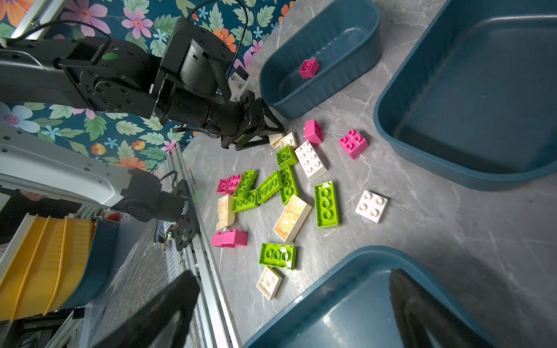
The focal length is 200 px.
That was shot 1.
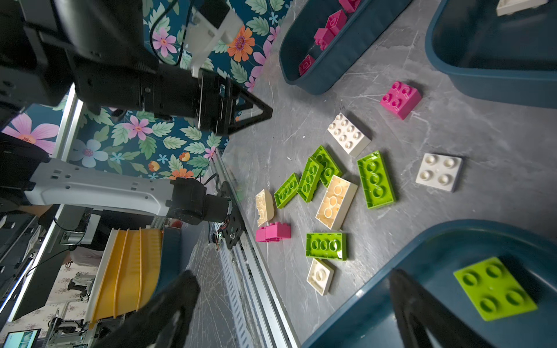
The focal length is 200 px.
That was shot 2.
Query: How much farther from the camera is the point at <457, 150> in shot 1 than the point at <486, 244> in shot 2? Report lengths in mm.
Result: 83 millimetres
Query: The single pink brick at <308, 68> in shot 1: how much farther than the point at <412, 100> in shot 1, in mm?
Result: 135 millimetres
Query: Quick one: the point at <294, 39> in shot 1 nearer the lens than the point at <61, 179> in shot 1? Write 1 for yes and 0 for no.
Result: 0
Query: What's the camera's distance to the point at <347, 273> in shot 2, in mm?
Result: 245 millimetres
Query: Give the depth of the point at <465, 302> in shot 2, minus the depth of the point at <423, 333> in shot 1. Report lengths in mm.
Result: 86 millimetres
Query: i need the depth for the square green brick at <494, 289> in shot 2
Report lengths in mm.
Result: 138 millimetres
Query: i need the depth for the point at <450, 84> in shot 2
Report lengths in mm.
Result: 216 millimetres
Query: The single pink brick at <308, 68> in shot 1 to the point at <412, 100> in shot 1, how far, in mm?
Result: 219 millimetres
